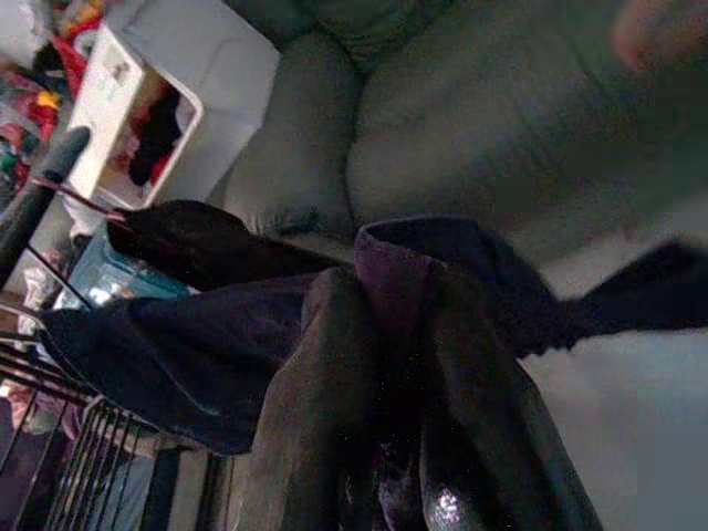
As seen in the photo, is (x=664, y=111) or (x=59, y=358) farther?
(x=664, y=111)

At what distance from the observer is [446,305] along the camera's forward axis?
7.1 cm

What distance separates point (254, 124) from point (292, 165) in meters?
0.15

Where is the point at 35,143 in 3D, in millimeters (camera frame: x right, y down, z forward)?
(-907, -348, 1259)

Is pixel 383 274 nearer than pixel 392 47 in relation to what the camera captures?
Yes

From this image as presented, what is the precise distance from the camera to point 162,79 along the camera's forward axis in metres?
0.78

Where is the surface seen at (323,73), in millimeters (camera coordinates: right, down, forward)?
(-64, -378, 875)

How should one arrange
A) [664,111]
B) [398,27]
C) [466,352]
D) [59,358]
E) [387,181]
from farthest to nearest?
1. [398,27]
2. [387,181]
3. [664,111]
4. [59,358]
5. [466,352]

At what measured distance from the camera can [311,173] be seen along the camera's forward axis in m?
0.72

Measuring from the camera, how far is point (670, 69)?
0.47 meters

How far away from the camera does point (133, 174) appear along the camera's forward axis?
2.904 ft

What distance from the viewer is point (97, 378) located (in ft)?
1.26

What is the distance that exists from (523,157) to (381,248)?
0.55 meters

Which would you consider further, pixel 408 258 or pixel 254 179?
pixel 254 179

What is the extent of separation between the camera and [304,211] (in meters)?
0.69

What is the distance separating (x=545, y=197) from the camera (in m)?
0.61

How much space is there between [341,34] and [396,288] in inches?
38.11

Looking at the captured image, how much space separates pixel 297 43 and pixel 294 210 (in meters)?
0.46

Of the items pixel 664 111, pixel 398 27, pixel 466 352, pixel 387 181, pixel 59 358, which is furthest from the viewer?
pixel 398 27

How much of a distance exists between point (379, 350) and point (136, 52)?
783 mm

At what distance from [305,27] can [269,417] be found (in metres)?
1.04

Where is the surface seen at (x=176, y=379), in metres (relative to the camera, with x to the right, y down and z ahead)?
(-0.152, 0.097, 0.378)

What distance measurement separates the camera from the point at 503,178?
1.952ft
